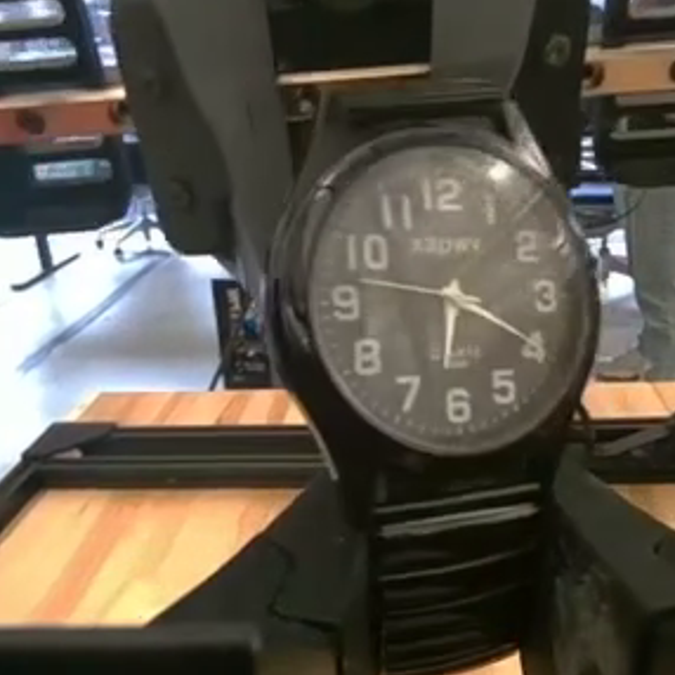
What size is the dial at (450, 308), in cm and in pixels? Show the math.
True span ≈ 3.3 cm
Endpoints: (439, 145), (461, 453)
Span in pixels = √((461 - 439)² + (453 - 145)²) = 309 px
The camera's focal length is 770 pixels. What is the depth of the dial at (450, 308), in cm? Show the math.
Depth = focal length × true span / span in pixels = 770 × 3.3 / 309 = 8.2 cm
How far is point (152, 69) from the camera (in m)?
0.14
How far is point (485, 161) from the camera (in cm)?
8.3
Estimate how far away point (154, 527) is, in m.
0.57
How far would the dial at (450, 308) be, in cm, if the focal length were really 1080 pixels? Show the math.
Depth = focal length × true span / span in pixels = 1080 × 3.3 / 309 = 11.5 cm
